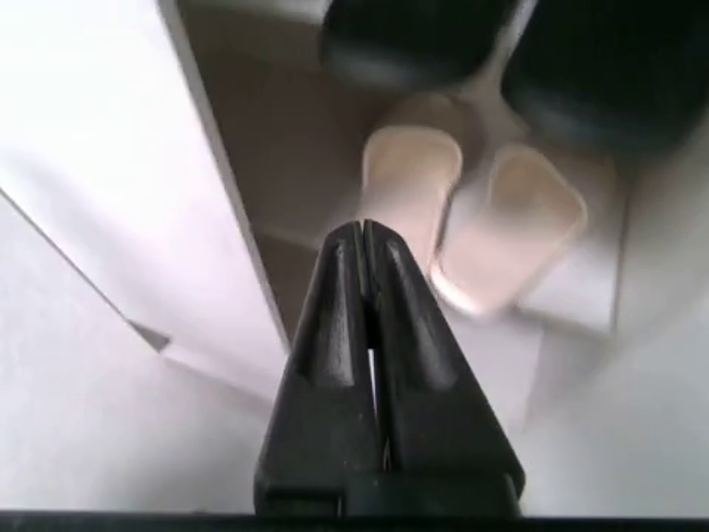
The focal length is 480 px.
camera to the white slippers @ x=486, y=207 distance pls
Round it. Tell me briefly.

37 centimeters from the camera.

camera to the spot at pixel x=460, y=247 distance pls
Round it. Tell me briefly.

36 centimeters from the camera.

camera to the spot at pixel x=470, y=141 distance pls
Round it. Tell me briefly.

42 centimeters from the camera.

